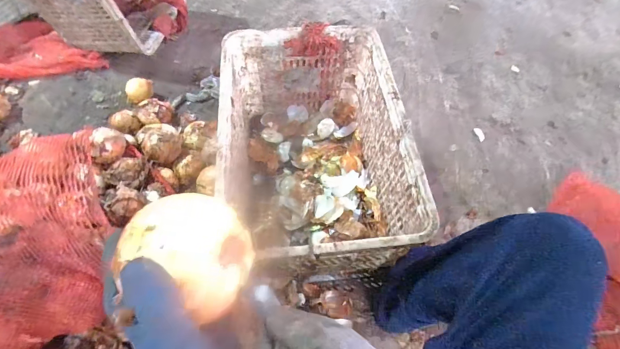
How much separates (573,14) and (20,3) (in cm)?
212.6

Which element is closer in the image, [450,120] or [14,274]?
[14,274]

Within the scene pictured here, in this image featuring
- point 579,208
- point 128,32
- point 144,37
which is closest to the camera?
point 579,208

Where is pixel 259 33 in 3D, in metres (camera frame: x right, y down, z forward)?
(-0.113, -0.317, 0.676)

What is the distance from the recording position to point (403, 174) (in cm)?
57.0

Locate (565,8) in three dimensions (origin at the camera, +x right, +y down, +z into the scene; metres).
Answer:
(1.063, -0.691, 1.252)

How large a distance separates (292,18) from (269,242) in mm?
858

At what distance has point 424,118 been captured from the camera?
0.956 metres

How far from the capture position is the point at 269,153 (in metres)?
0.834

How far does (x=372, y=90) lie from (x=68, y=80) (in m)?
0.970

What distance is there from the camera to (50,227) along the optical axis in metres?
0.522

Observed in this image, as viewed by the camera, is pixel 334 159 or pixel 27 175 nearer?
pixel 27 175

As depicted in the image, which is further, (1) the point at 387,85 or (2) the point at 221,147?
(1) the point at 387,85

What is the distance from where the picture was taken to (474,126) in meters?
0.893

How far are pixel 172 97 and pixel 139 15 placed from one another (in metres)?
0.365

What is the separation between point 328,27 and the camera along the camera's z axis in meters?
0.685

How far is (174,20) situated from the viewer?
3.413 feet

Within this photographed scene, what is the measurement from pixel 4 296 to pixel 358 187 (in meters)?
0.655

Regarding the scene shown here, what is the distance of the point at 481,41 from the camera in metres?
1.067

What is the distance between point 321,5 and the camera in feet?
3.840

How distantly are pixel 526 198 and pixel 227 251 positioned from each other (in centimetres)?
88.7

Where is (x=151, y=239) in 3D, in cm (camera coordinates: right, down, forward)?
(-11.3, 4.6, 21.5)

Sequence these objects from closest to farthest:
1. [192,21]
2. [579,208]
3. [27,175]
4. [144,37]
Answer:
[27,175] < [579,208] < [144,37] < [192,21]
